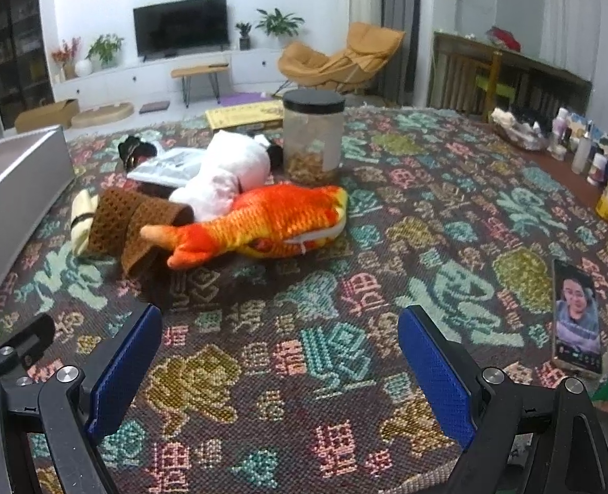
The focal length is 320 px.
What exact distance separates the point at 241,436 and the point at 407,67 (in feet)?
8.923

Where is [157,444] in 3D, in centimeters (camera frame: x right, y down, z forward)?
(-9.6, 13.8, 17.4)

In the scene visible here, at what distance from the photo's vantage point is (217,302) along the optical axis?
0.276 metres

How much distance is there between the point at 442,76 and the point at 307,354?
2473mm

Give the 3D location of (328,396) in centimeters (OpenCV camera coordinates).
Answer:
(1.9, 10.7, 21.2)

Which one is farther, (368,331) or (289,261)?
(289,261)

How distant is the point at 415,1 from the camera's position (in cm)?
185.8

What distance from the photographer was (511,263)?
32.1 centimetres

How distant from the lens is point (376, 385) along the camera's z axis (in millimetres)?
221

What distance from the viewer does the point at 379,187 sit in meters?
0.439

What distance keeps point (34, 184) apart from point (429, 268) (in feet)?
1.683

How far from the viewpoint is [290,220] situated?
0.284m

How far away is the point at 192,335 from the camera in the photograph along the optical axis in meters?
0.248

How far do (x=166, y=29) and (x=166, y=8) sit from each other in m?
0.203

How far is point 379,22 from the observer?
2.209m

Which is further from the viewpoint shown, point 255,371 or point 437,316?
point 437,316

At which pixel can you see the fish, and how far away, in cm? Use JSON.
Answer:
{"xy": [260, 223], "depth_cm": 26.8}

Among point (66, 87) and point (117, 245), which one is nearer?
point (117, 245)
